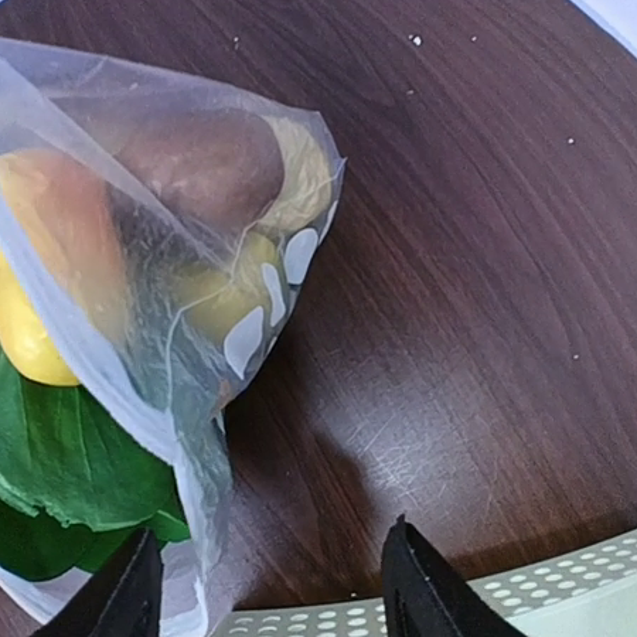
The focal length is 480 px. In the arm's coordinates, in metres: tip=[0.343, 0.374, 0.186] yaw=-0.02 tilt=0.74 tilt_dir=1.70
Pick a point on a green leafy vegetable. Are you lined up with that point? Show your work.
Green leafy vegetable: pixel (48, 449)
Spot straight below the gripper: (311, 485)
Error right in the image ~ -0.074 m
Error up in the image ~ 0.020 m
Image right, in the arm's axes = (cos(yaw), sin(yaw)) = (cos(-0.02), sin(-0.02)) = (1.000, -0.020)
Image up, in the arm's axes = (-sin(yaw), cos(yaw)) = (0.020, 1.000)
Move = error right * image right + error up * image up = -0.074 * (1.000, -0.020) + 0.020 * (0.020, 1.000) = (-0.074, 0.021) m
Goal = tip + move = (0.343, 0.374) + (-0.074, 0.021) = (0.269, 0.395) m
Length of the move = sqrt((-0.074)**2 + 0.021**2) = 0.077 m
Lined up (within 0.02 m)? 0.077 >= 0.02, so no
